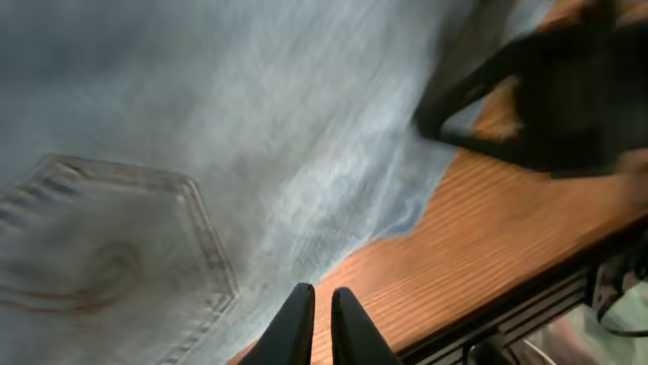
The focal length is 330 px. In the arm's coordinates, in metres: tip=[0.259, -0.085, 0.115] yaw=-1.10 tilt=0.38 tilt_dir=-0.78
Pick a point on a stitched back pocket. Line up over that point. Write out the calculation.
Stitched back pocket: pixel (101, 252)
Where the gripper would land: (251, 172)
Gap right in the image ≈ -0.090 m
Gap up in the image ≈ -0.040 m
Image right, in the arm's axes = (cos(yaw), sin(yaw)) = (cos(-1.10), sin(-1.10)) = (0.454, -0.891)
Image up, in the arm's axes = (-sin(yaw), cos(yaw)) = (0.891, 0.454)
Move = gap right · image right + gap up · image up = -0.090 · (0.454, -0.891) + (-0.040) · (0.891, 0.454) = (-0.076, 0.062) m
Goal = tip + move = (0.259, -0.085) + (-0.076, 0.062) = (0.183, -0.023) m
Length of the move = √((-0.076)² + 0.062²) = 0.098 m
Lined up before moving (within 0.02 m)? 0.098 ≥ 0.02, so no
